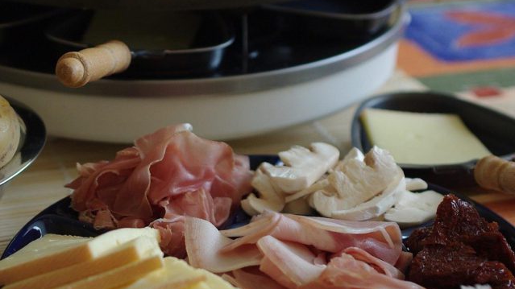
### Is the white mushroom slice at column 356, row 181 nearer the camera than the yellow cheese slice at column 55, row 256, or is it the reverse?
the yellow cheese slice

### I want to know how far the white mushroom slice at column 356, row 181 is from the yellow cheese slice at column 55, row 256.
15.2cm

